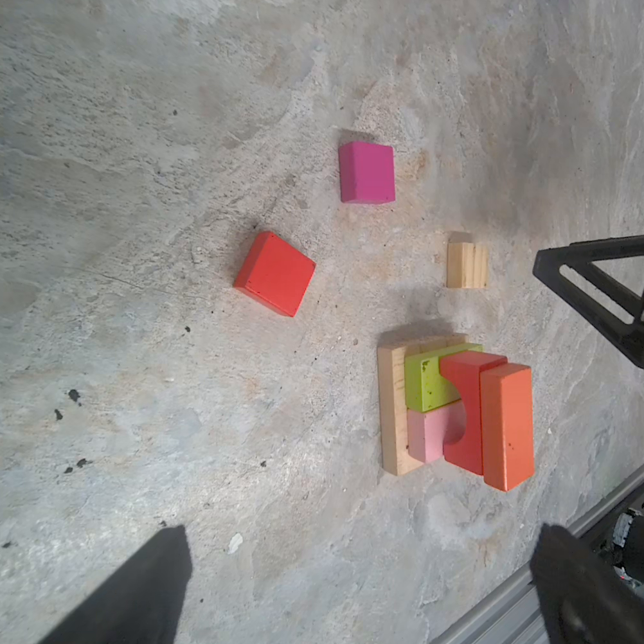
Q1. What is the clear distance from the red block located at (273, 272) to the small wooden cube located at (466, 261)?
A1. Roughly 4.8 in

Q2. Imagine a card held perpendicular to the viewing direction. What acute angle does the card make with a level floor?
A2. Roughly 33 deg

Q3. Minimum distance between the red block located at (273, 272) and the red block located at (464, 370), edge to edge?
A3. Roughly 3.7 in

